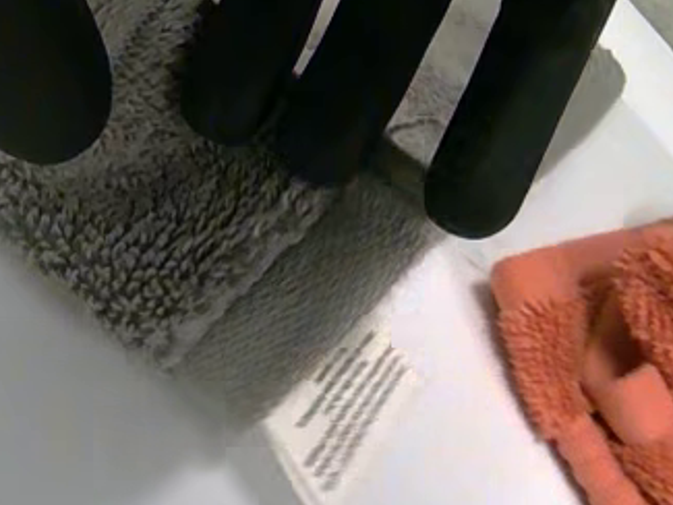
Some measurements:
1. Depth to the spot at pixel (23,377), please. (Unit: cm) Answer in a sentence.
The spot at pixel (23,377) sits 12.7 cm from the camera.
2. Depth to the spot at pixel (315,448), please. (Unit: cm) Answer in a sentence.
The spot at pixel (315,448) sits 16.4 cm from the camera.
3. Depth to the spot at pixel (141,131), please. (Unit: cm) Answer in a sentence.
The spot at pixel (141,131) sits 13.3 cm from the camera.
